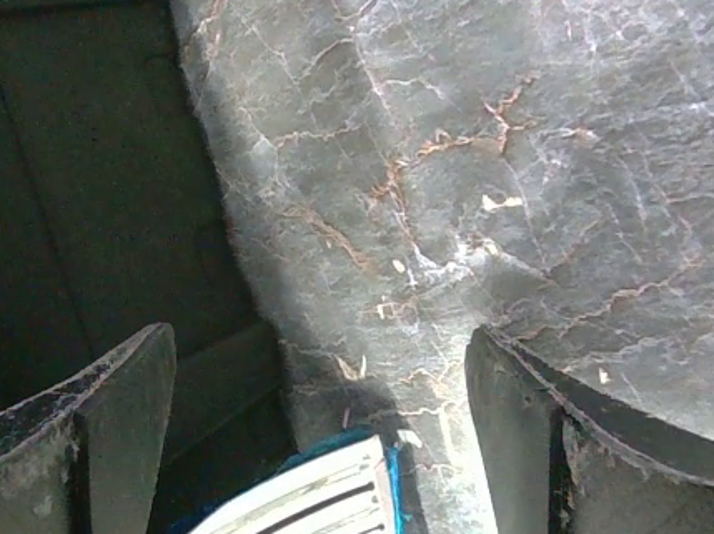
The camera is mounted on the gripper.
<question>Does the spot at (583, 195) lie farther from the camera than the spot at (342, 285)? Yes or no?</question>
<answer>no</answer>
<question>Does the spot at (378, 306) lie farther from the camera than the spot at (292, 333)? Yes or no?</question>
<answer>no</answer>
<question>Does the spot at (621, 443) lie farther from the camera than the spot at (643, 22)? Yes or no?</question>
<answer>no</answer>
